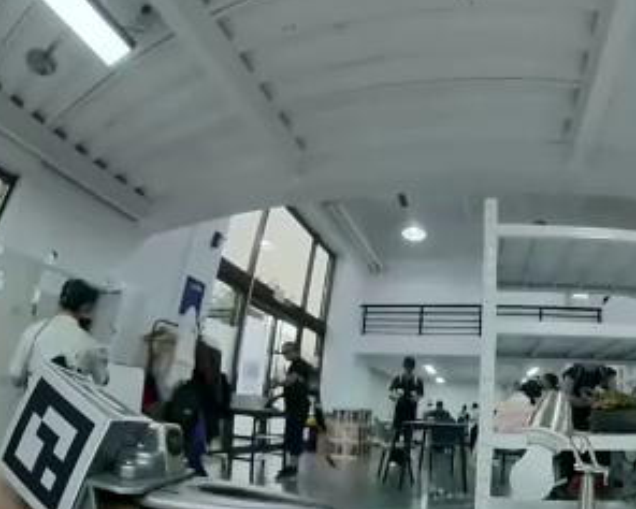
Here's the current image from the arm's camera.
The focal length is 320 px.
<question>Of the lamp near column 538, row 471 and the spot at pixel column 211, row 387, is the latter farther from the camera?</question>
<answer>yes</answer>
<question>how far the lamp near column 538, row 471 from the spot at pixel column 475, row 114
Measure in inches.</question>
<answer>83.0 in</answer>
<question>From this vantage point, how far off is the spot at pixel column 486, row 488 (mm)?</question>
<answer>740 mm</answer>
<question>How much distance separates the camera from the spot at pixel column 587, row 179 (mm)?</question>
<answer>1646 mm</answer>
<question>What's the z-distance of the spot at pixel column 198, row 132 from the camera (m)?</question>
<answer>2.536 m</answer>
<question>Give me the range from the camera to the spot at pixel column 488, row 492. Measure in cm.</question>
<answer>73.1 cm</answer>
